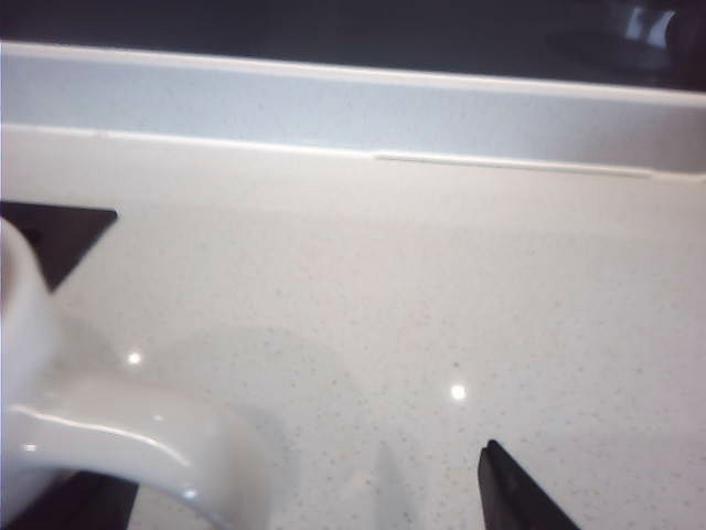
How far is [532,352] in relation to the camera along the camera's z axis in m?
0.202

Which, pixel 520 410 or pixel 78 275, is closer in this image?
pixel 520 410

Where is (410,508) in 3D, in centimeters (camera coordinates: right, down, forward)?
(1.5, 7.1, 14.7)

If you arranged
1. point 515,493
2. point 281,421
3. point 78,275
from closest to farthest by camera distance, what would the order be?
point 515,493 → point 281,421 → point 78,275

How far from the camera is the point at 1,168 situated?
1.002 feet

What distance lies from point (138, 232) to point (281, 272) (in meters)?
0.081

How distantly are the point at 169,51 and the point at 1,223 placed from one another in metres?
0.160

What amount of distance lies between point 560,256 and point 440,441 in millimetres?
137

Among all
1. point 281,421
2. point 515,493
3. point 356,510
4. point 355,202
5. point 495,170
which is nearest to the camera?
point 515,493

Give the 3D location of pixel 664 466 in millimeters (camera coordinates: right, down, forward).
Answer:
(99, 66, 162)

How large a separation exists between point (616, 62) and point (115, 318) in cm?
33.0

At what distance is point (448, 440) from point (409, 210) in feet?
0.505

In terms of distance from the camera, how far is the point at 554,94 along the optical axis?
32.6 centimetres

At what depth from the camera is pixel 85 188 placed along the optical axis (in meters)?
0.291

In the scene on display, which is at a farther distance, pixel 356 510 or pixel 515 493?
pixel 356 510

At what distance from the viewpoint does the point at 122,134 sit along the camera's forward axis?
353mm

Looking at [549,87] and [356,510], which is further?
[549,87]

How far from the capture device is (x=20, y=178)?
0.972ft

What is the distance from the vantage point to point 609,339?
0.691ft

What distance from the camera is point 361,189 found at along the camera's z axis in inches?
12.24

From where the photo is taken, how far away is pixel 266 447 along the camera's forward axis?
6.33 inches

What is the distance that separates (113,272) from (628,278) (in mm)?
245

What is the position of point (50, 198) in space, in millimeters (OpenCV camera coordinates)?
(-171, -36, 279)
